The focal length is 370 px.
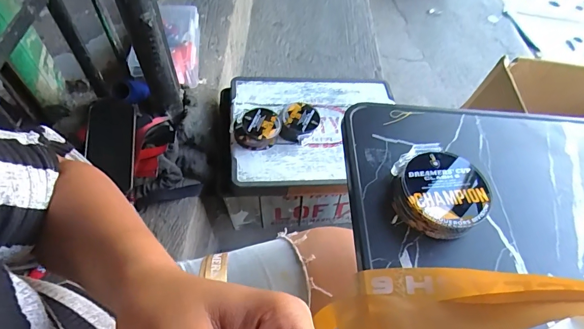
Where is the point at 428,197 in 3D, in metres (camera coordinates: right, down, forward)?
(0.111, 0.027, 0.300)

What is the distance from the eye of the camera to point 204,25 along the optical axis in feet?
3.186

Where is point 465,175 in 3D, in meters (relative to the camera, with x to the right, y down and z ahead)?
(0.151, 0.010, 0.320)

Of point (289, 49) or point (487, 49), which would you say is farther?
point (487, 49)

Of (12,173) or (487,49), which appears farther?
(487,49)

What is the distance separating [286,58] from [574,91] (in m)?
0.779

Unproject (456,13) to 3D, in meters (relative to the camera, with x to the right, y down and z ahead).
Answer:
(0.775, -0.712, 1.738)

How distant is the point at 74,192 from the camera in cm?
28.5

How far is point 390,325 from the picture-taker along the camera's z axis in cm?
25.4

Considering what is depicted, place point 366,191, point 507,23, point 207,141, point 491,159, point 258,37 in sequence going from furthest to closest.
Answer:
point 507,23, point 258,37, point 207,141, point 491,159, point 366,191

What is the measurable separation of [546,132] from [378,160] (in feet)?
0.667

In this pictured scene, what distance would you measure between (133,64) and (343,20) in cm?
74.3

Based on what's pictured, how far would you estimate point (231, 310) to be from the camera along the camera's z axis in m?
0.150

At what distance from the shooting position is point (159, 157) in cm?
65.7

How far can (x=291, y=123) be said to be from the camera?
2.349 feet

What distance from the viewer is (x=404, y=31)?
1659 millimetres

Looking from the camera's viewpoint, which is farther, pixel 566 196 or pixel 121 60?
pixel 121 60

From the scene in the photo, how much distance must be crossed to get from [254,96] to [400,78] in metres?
0.870

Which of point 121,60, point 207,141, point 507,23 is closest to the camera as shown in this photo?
point 207,141

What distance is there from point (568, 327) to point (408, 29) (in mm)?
1674

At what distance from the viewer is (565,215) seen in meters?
0.340

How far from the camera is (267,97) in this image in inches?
31.27

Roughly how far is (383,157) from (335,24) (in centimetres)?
100.8
